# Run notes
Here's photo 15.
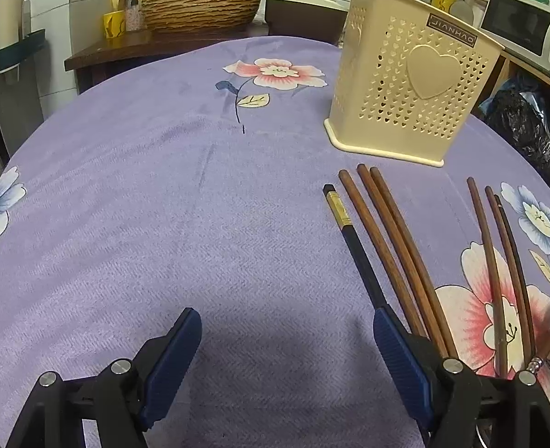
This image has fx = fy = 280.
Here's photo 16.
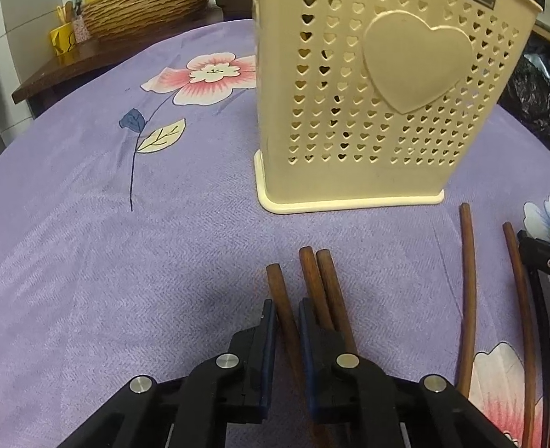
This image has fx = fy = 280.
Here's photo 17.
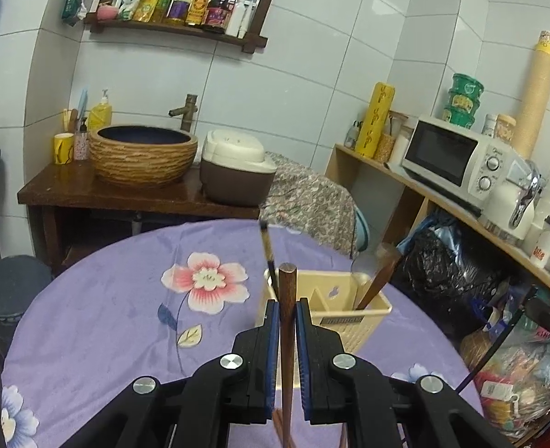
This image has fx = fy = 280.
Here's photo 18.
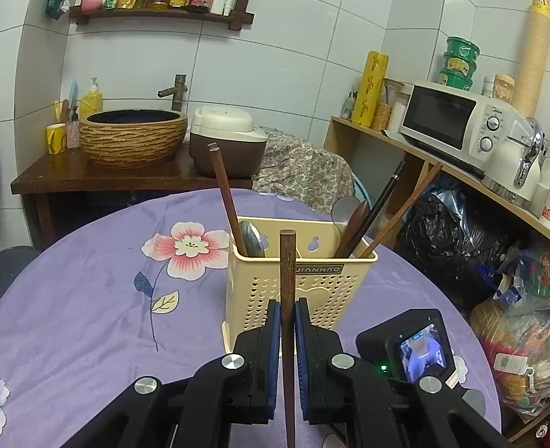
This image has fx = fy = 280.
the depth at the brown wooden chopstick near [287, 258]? 10.8 cm
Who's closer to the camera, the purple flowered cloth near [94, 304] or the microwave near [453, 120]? the purple flowered cloth
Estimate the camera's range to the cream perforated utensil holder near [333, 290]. 27.2 cm
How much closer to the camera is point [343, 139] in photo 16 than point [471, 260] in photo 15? 4.5 cm
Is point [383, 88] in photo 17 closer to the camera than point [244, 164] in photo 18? nope
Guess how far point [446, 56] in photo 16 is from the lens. 9.0 cm
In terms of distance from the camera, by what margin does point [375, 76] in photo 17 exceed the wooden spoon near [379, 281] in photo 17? 94.2 cm
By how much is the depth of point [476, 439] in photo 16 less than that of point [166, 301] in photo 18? 31.5 cm
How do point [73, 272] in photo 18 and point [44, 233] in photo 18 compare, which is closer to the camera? point [73, 272] in photo 18
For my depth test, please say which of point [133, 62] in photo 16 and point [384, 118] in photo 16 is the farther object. point [133, 62] in photo 16
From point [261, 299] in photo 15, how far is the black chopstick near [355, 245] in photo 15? 6.9 cm
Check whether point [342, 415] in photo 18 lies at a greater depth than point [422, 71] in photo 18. nope
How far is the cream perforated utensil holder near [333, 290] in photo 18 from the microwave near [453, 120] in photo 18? 86.0 cm
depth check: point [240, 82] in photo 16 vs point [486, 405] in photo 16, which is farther point [240, 82] in photo 16
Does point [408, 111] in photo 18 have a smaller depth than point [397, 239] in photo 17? yep
